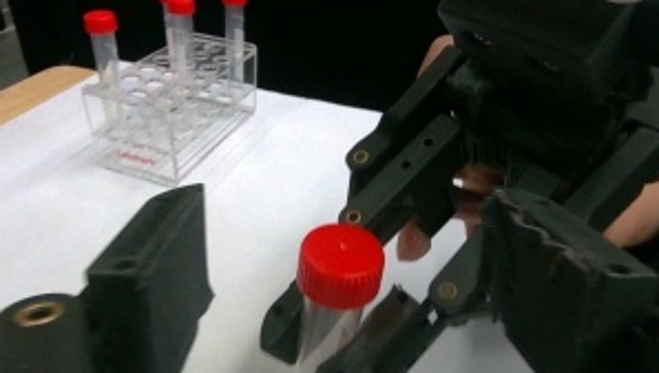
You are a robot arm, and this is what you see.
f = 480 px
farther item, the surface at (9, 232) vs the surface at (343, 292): The surface at (9, 232).
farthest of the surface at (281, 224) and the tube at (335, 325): The surface at (281, 224).
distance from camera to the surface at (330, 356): 12.9 centimeters.
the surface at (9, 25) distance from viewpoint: 230.0 centimeters.
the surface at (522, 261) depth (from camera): 8.3 centimeters.
